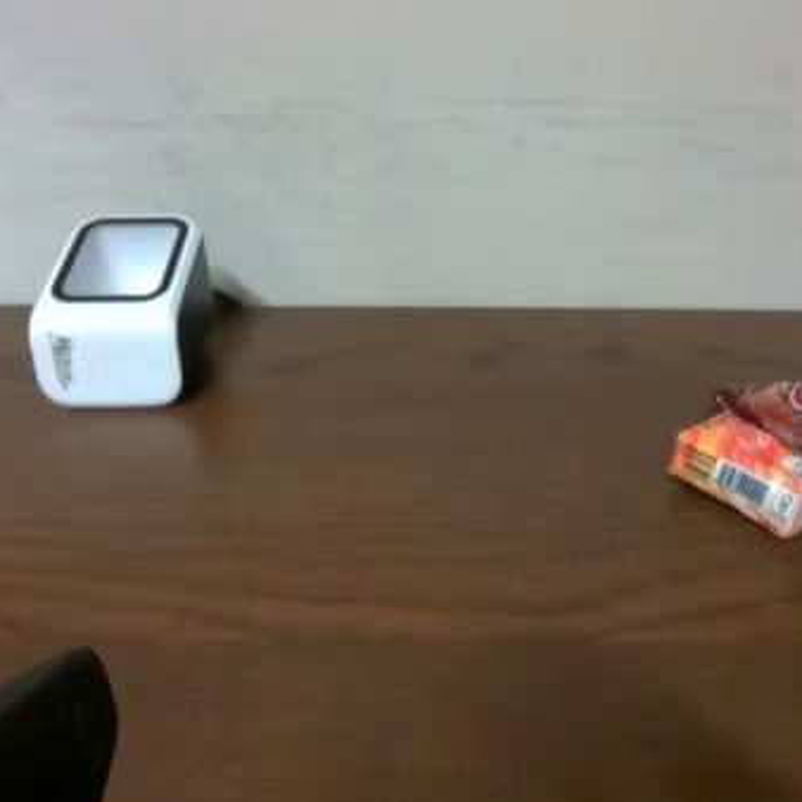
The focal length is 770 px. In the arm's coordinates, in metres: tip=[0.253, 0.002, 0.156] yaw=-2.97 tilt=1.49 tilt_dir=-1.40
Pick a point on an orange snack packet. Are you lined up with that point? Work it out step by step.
Orange snack packet: pixel (734, 461)
Spot straight below the gripper: below the image
Gap right in the image: about 0.127 m
Gap up in the image: about 0.264 m
Image right, in the arm's axes = (cos(yaw), sin(yaw)) = (cos(-2.97), sin(-2.97)) = (-0.985, -0.171)
Image up, in the arm's axes = (-sin(yaw), cos(yaw)) = (0.171, -0.985)
Move = gap right * image right + gap up * image up = 0.127 * (-0.985, -0.171) + 0.264 * (0.171, -0.985) = (-0.080, -0.282) m
Target = tip + move = (0.253, 0.002) + (-0.080, -0.282) = (0.173, -0.280) m
Length of the move = sqrt((-0.080)^2 + (-0.282)^2) = 0.293 m
Lined up (within 0.02 m)? 0.293 >= 0.02, so no
